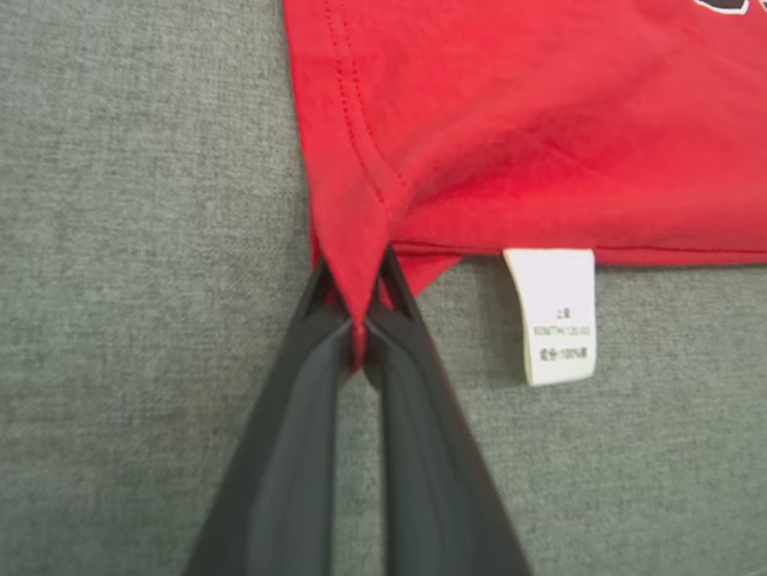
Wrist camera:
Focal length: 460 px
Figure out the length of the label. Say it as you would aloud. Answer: three centimetres
